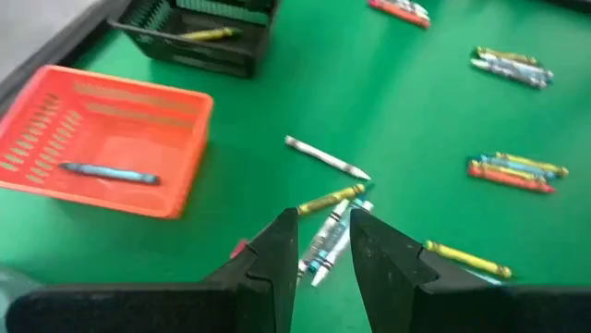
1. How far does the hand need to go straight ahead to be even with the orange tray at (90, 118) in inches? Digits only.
8.0
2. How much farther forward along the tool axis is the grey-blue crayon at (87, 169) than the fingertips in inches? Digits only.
6.3
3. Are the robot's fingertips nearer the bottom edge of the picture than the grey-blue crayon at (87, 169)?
yes
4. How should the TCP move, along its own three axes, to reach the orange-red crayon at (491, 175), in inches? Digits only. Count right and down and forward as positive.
7.6, 2.2, 7.7
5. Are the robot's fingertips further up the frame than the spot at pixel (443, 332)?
yes
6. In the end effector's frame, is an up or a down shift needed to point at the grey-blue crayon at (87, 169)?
down
